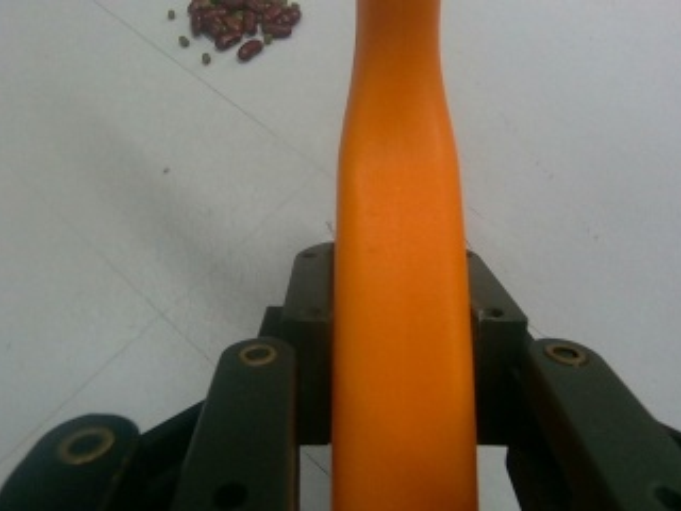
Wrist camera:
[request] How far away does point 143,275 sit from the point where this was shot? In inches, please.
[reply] Somewhere near 7.3 in.
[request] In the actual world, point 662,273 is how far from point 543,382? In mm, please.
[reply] That's roughly 175 mm.
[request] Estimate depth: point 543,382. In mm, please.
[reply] I'd say 66 mm.
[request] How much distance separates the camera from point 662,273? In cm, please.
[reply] 20.0 cm.
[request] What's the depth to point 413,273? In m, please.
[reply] About 0.077 m.
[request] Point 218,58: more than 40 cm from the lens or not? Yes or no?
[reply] No
